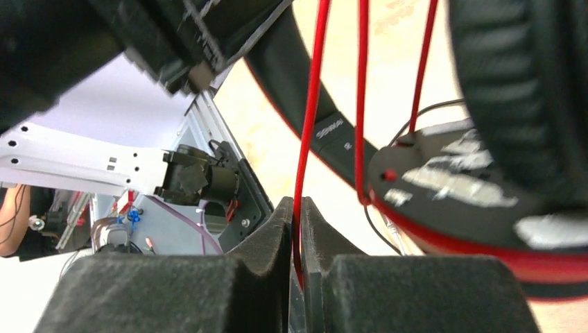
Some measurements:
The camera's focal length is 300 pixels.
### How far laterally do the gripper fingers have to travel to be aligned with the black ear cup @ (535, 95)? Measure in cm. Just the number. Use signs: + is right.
5.1

